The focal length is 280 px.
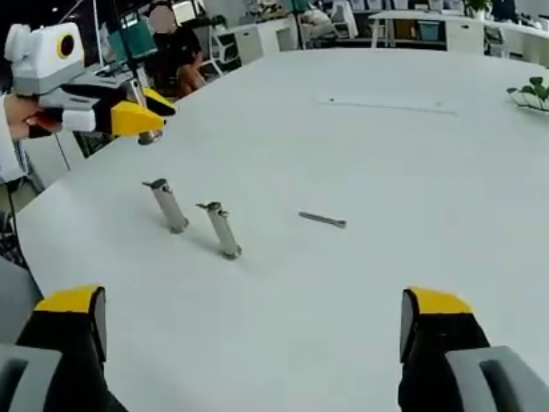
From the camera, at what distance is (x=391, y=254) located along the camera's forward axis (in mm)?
240

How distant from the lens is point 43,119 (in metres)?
0.21

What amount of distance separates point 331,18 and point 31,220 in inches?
179.23

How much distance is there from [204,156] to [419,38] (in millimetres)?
4955

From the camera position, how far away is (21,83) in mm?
169

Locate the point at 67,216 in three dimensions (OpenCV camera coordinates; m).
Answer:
(-0.338, 0.029, 0.376)

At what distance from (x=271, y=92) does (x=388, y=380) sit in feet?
2.11

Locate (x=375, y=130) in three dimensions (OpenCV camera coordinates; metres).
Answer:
(0.163, -0.115, 0.419)

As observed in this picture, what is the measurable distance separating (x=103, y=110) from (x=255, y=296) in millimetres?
211

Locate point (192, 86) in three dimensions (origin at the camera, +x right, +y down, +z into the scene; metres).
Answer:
(-0.681, -1.008, 2.157)

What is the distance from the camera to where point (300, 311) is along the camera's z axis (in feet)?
0.71

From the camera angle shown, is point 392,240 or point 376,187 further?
point 376,187

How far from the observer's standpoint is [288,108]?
54.8cm

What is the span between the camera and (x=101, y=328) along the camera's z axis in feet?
0.26

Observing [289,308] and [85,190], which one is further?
[85,190]

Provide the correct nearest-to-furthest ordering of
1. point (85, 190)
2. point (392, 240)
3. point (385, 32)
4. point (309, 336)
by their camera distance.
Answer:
point (309, 336) < point (392, 240) < point (85, 190) < point (385, 32)

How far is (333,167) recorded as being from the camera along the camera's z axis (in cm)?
36.2

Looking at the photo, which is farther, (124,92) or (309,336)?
(124,92)

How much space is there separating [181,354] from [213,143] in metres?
0.37

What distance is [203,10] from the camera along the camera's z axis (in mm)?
4788

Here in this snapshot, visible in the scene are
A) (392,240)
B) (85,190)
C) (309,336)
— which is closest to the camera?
(309,336)

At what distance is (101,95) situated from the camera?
0.766 feet

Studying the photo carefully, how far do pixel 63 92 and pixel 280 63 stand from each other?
0.84 meters
